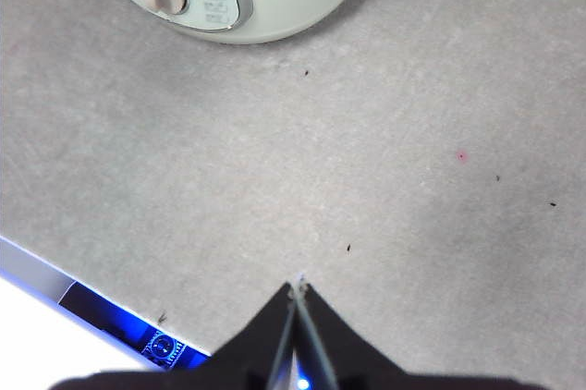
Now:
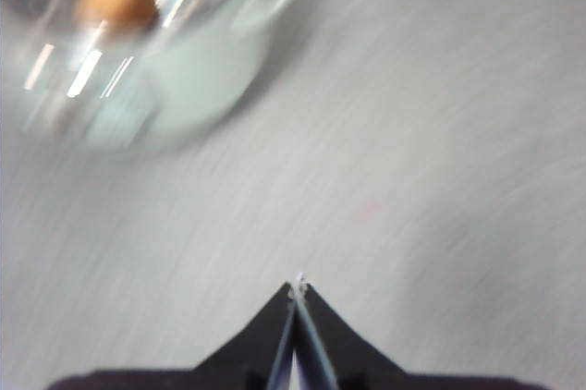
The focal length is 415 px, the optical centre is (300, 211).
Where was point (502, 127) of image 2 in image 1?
out of view
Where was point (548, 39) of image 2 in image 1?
out of view
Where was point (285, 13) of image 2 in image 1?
out of view
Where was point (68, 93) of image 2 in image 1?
out of view
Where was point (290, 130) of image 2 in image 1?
[382, 58]
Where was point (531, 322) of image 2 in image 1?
out of view
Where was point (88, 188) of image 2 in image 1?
[160, 89]
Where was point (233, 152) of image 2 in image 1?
[316, 73]
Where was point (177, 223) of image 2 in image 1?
[249, 143]
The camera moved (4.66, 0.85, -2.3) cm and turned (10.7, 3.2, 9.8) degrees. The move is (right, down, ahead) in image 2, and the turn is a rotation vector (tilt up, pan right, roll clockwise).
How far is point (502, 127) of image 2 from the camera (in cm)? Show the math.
Same point in image 1: out of view, so can't triangulate
Estimated depth ≈ 46.7 cm
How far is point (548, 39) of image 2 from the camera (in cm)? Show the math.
Same point in image 1: out of view, so can't triangulate
Estimated depth ≈ 52.8 cm
